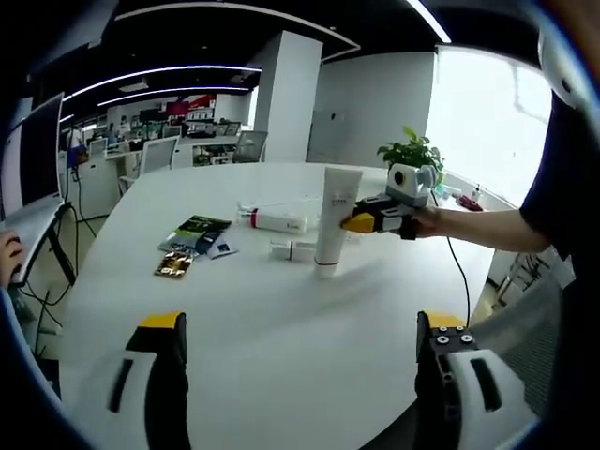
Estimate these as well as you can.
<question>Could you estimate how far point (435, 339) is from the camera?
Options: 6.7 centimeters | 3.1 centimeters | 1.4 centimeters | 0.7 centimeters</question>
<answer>6.7 centimeters</answer>
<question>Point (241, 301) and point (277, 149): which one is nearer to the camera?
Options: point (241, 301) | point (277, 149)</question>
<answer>point (241, 301)</answer>
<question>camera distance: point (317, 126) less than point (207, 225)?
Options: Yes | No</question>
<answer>No</answer>
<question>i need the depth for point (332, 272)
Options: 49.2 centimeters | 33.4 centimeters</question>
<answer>33.4 centimeters</answer>
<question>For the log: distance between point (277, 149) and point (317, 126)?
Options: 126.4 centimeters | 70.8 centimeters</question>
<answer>126.4 centimeters</answer>
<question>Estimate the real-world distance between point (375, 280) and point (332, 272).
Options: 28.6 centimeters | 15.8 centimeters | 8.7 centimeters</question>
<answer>8.7 centimeters</answer>
